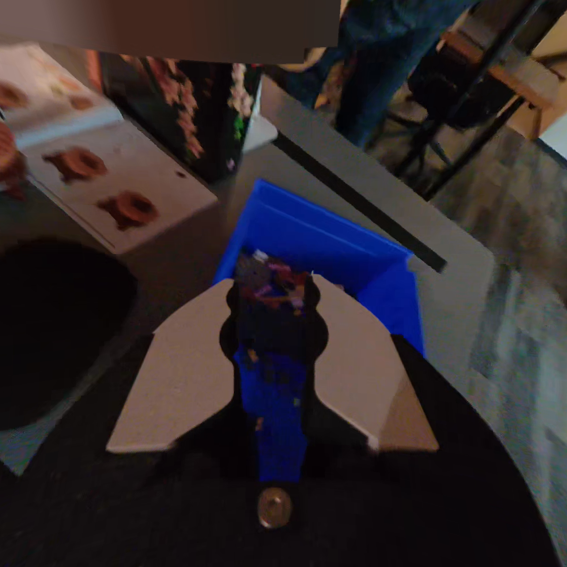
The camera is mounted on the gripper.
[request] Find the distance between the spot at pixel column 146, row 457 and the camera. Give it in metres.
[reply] 0.057
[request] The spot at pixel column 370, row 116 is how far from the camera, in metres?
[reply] 1.220
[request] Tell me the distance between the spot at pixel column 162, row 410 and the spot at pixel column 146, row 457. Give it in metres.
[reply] 0.011
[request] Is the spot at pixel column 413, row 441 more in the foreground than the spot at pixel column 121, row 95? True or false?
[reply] true
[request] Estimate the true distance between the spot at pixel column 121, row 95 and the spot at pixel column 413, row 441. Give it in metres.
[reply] 0.577
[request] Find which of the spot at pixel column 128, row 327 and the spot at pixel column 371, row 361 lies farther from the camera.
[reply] spot at pixel column 128, row 327
